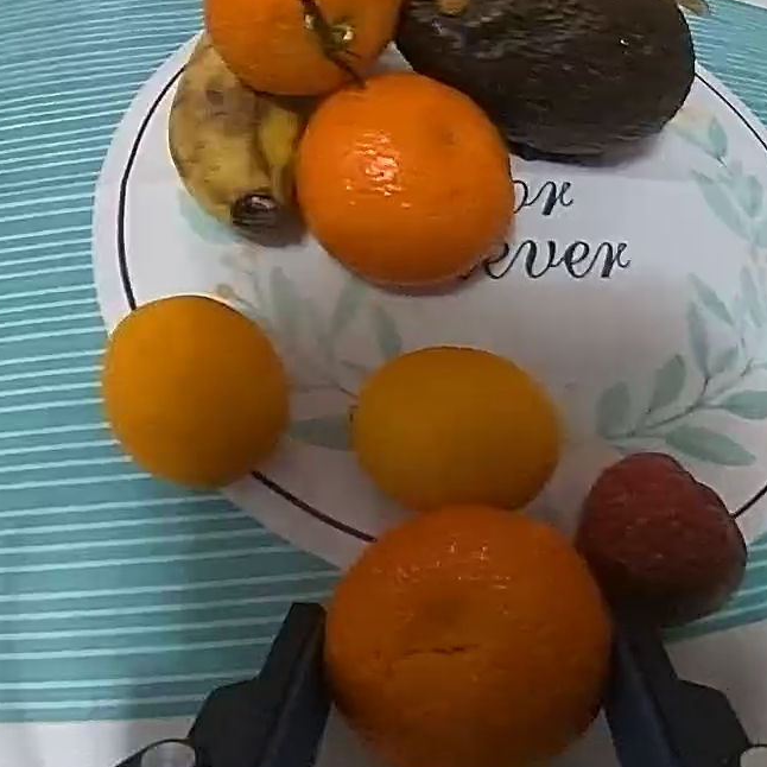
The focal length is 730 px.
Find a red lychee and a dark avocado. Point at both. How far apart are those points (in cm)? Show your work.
Red lychee: pixel (657, 537), depth ≈ 11.8 cm
Dark avocado: pixel (547, 42), depth ≈ 13.6 cm
Gap across the image ≈ 10.0 cm
Depth gap = 13.6 - 11.8 = 1.8 cm
Total distance = √(gap across the image² + depth gap²) = √(10.0² + 1.8²) = 10.2 cm
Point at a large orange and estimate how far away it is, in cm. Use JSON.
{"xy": [467, 646], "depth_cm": 9.7}
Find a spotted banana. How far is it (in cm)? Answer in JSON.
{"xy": [229, 151], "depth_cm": 13.1}
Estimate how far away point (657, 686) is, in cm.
9.3
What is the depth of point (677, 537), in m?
0.118
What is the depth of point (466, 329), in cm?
15.9
